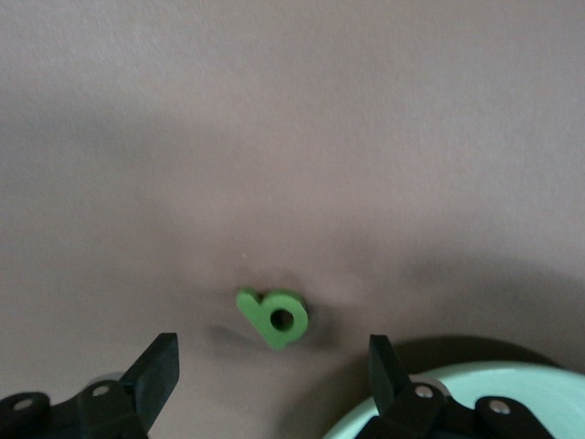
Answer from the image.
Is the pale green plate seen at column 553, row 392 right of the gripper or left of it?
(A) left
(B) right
B
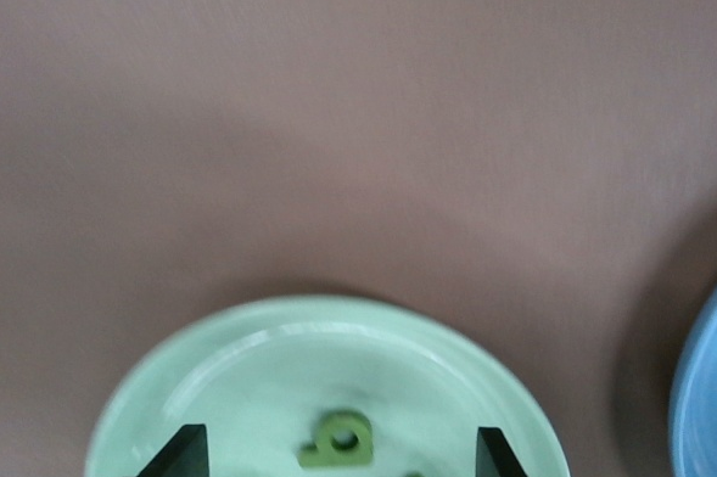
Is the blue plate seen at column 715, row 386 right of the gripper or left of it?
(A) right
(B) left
A
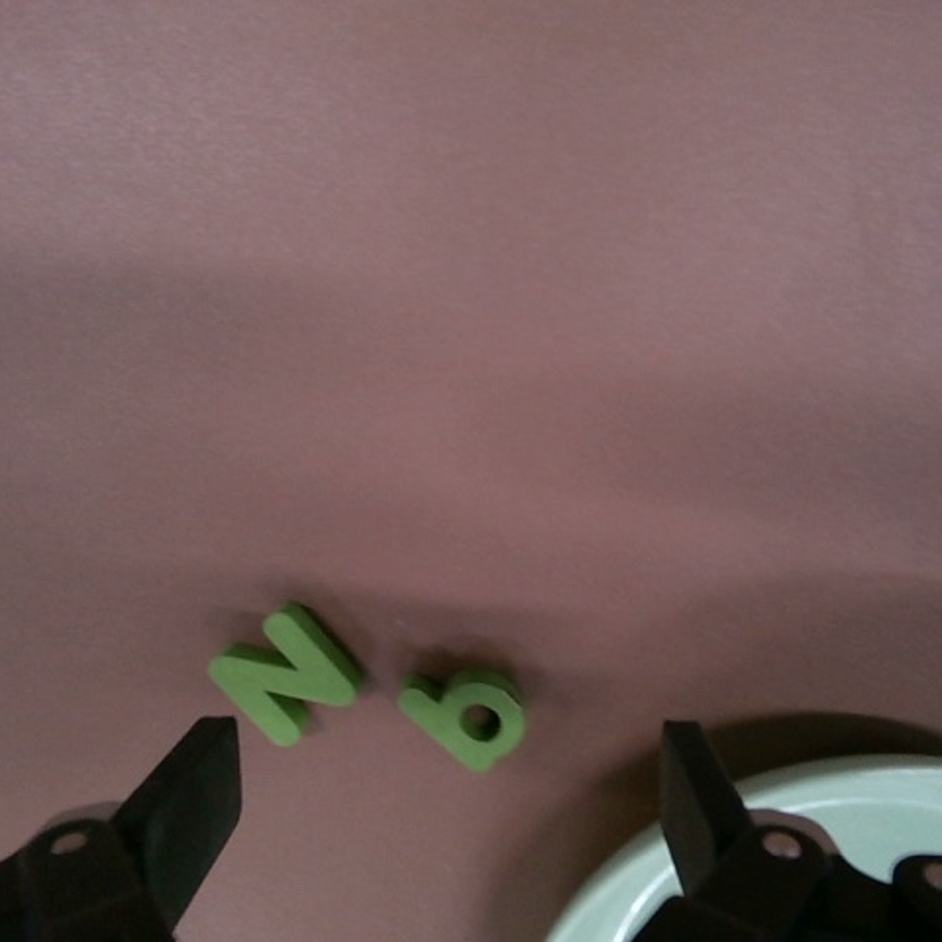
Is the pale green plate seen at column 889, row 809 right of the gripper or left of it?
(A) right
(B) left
A
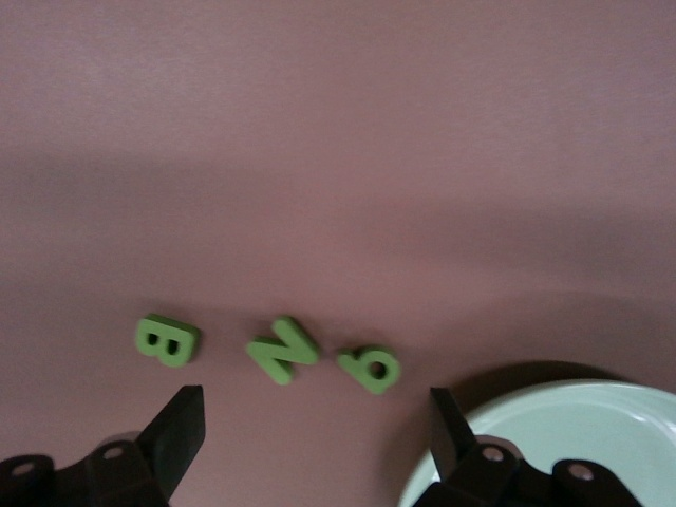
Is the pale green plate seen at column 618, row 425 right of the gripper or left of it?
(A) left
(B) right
B
